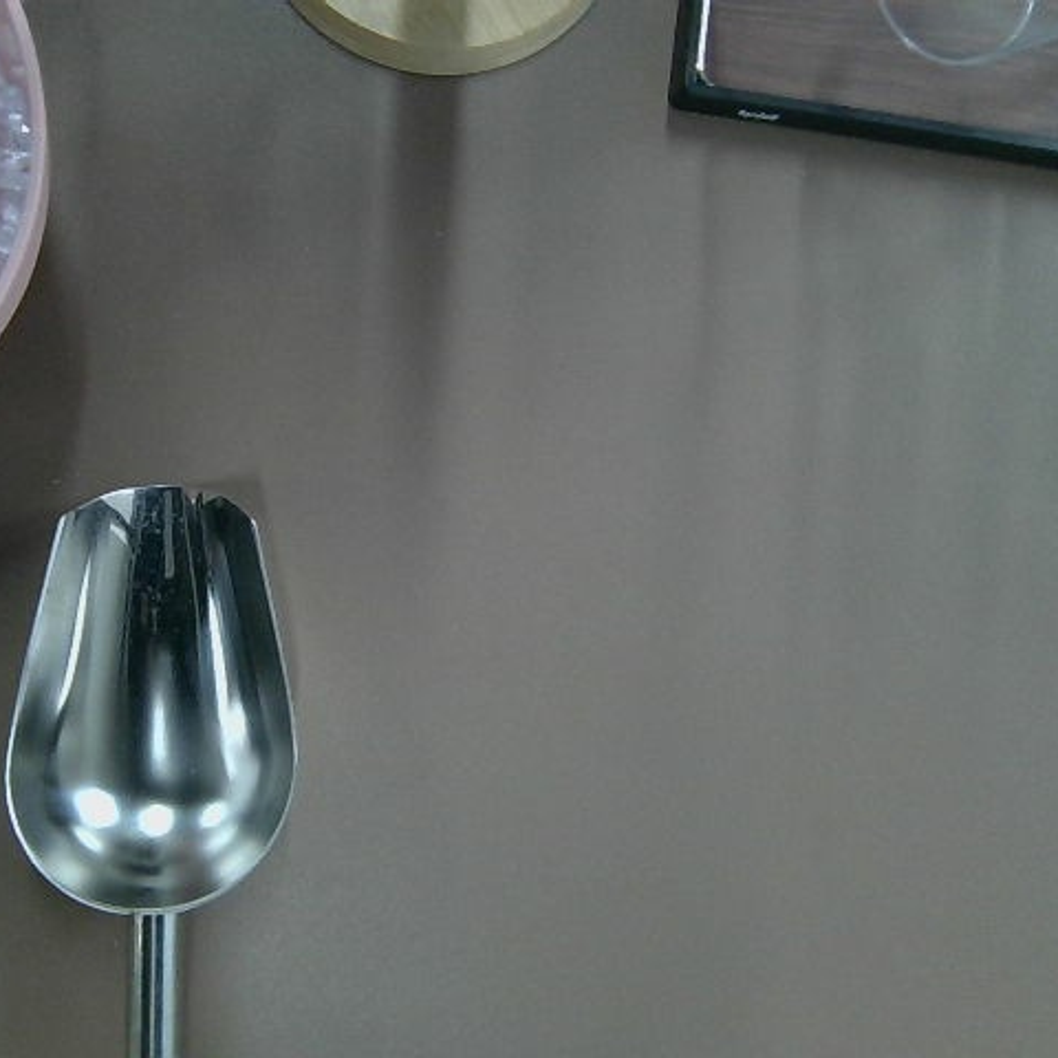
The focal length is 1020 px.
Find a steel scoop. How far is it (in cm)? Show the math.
Pixel: (150, 708)
Endpoints: (7, 751), (293, 792)
Size in pixels = sqrt((293 - 7)**2 + (792 - 751)**2) = 289 px
Physical size ~ 9.7 cm
Depth = focal length * physical size / size in pixels = 1020 * 9.7 / 289 = 34.2 cm
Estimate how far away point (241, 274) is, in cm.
38.4
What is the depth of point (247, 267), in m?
0.384
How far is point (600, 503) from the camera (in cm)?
39.9
